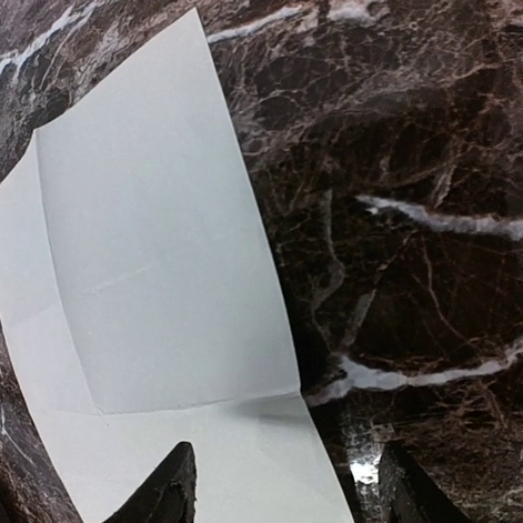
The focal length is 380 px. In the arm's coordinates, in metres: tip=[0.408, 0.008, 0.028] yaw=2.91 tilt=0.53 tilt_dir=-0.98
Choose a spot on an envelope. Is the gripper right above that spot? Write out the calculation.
Envelope: at (142, 311)
Spot straight below the gripper: (307, 435)
Offset right in the picture ≈ -0.062 m
Offset up in the picture ≈ 0.034 m
Picture right, in the arm's axes = (cos(yaw), sin(yaw)) = (cos(2.91), sin(2.91)) = (-0.973, 0.230)
Picture up, in the arm's axes = (-sin(yaw), cos(yaw)) = (-0.230, -0.973)
Move = offset right × picture right + offset up × picture up = -0.062 × (-0.973, 0.230) + 0.034 × (-0.230, -0.973) = (0.053, -0.047) m
Goal = tip + move = (0.408, 0.008) + (0.053, -0.047) = (0.461, -0.039) m
Length of the move = √(0.053² + (-0.047)²) = 0.071 m
Lined up (within 0.02 m)? 0.071 ≥ 0.02, so no
